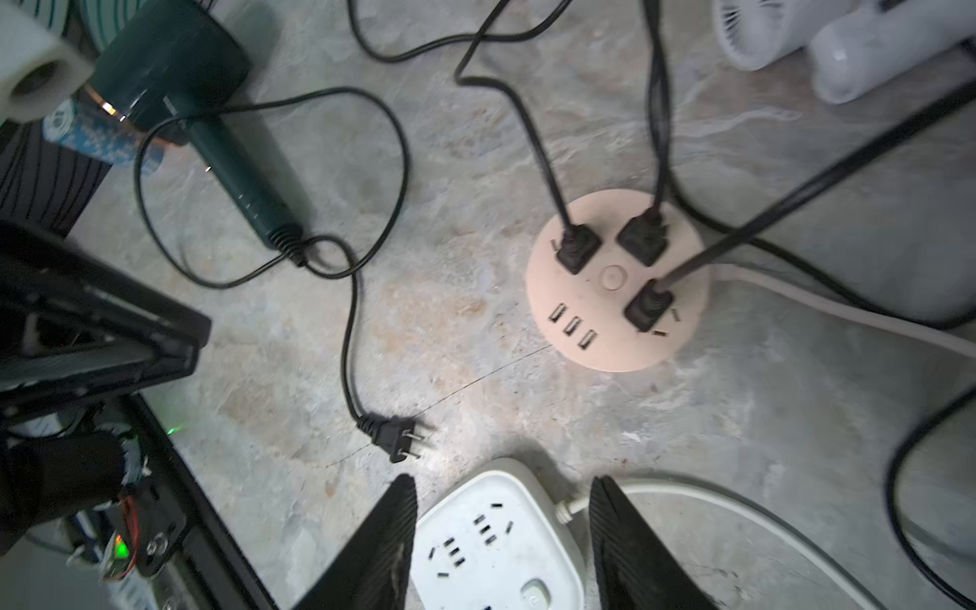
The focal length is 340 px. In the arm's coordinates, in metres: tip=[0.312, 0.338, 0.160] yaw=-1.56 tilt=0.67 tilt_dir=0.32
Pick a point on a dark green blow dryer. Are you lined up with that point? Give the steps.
Dark green blow dryer: at (238, 169)
Spot straight below the gripper: (548, 416)
Offset right in the image ~ -0.261 m
Offset up in the image ~ 0.187 m
Image right, in the arm's axes = (cos(yaw), sin(yaw)) = (cos(-1.56), sin(-1.56)) = (0.011, -1.000)
Image up, in the arm's axes = (-sin(yaw), cos(yaw)) = (1.000, 0.011)
Move = offset right * image right + offset up * image up = -0.261 * (0.011, -1.000) + 0.187 * (1.000, 0.011) = (0.184, 0.263) m
Target = tip + move = (0.312, 0.338) + (0.184, 0.263) = (0.496, 0.601) m
Length of the move = sqrt(0.184**2 + 0.263**2) = 0.321 m
Lined up (within 0.02 m)? 0.321 >= 0.02, so no
